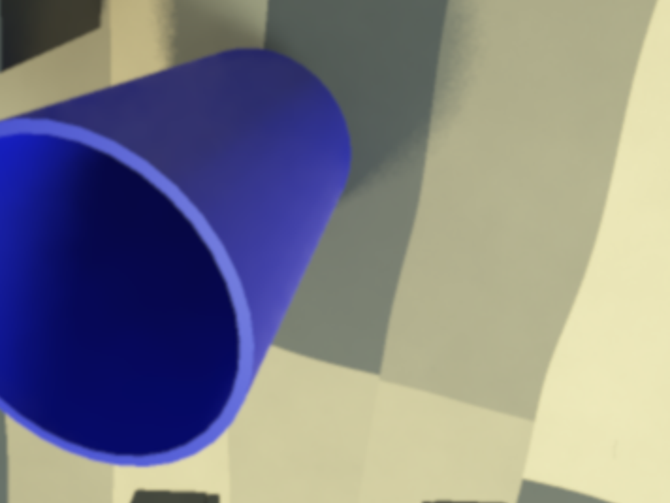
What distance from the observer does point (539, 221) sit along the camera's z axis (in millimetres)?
270

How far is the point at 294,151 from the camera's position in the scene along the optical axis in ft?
0.76

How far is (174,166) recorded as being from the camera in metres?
0.18

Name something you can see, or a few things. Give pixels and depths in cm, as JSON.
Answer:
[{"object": "cup", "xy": [115, 260], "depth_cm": 26.5}]

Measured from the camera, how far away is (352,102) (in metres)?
0.27

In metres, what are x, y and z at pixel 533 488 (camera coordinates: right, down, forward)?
(0.065, 0.078, 0.313)

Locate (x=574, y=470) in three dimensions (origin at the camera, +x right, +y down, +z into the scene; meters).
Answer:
(0.077, 0.070, 0.305)

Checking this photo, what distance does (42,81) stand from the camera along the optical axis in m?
0.30

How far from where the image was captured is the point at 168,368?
243mm

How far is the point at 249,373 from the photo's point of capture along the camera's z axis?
193mm

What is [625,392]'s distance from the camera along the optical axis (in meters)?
0.29
